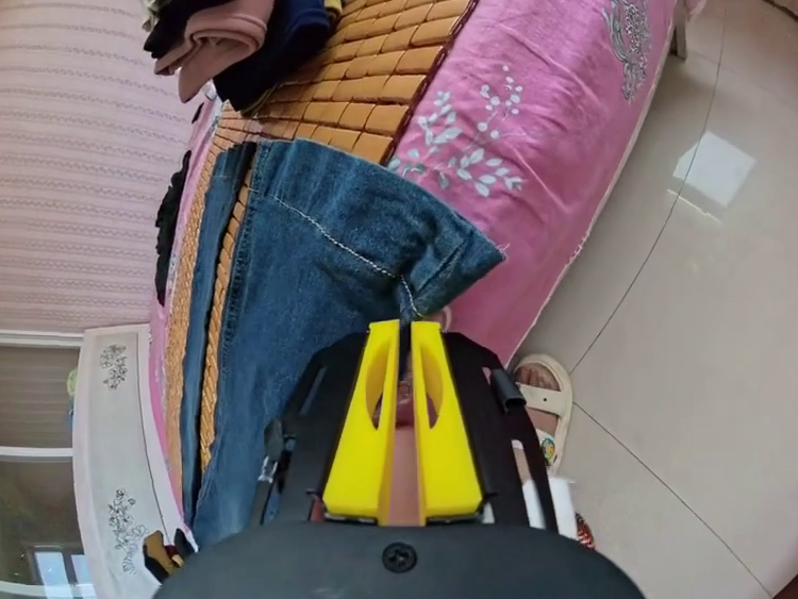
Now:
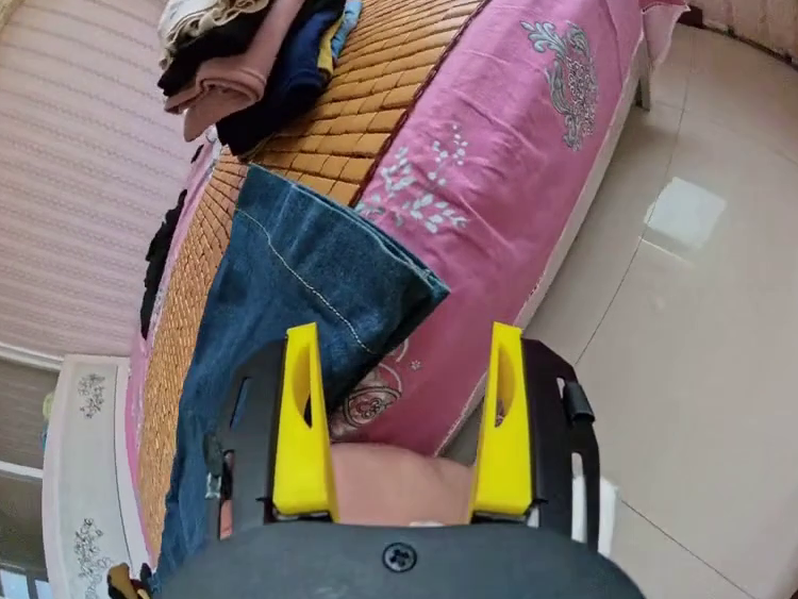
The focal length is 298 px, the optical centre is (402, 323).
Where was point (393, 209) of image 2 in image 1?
[435, 167]
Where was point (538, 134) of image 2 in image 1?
[599, 82]
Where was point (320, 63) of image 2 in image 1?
[327, 2]
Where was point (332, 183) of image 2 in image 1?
[356, 135]
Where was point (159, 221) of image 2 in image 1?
[165, 186]
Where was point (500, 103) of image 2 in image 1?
[557, 44]
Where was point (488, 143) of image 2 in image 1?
[547, 89]
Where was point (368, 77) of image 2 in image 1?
[387, 12]
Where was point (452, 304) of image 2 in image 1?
[499, 276]
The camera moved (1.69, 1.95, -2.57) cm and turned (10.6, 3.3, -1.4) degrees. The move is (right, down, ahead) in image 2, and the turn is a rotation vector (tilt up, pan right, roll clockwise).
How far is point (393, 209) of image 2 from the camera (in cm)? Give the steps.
In image 1: (435, 167)
Lens distortion: too large to triangulate
Estimated depth ≈ 18.7 cm
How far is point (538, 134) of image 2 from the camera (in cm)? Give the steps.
In image 1: (599, 82)
Lens distortion: too large to triangulate
Estimated depth ≈ 18.4 cm
